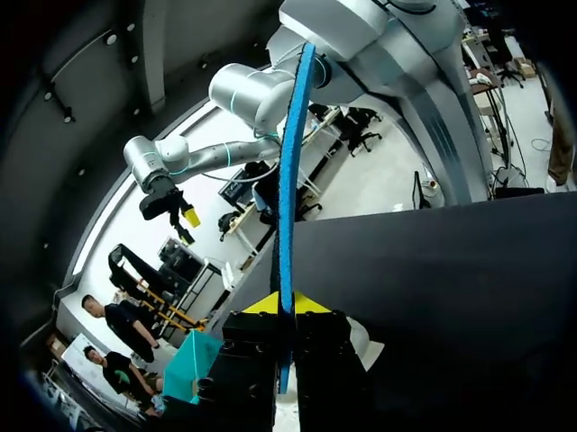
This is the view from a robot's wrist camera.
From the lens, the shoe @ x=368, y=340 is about twenty-five centimetres away.
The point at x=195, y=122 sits two hundred seventy-six centimetres from the camera.
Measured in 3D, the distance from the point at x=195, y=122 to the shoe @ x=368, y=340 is three hundred sixty-two centimetres.
